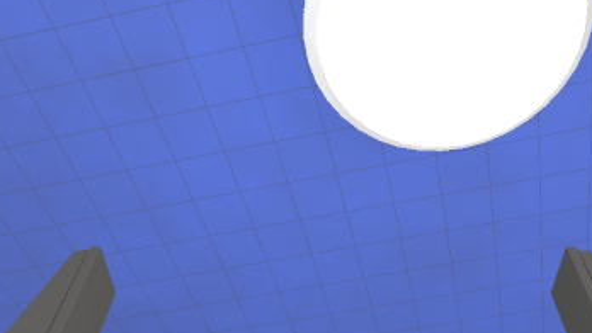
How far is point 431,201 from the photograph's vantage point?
0.238 meters

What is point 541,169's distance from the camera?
0.226 meters

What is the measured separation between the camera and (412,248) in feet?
0.832

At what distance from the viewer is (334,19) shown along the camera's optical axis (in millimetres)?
158

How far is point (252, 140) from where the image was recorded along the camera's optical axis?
0.224 meters

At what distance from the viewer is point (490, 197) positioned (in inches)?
9.27

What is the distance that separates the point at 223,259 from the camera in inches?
10.29

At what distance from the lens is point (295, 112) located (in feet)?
0.710

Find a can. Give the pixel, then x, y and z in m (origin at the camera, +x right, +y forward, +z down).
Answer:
[446, 5], at (0.042, 0.154, -0.045)
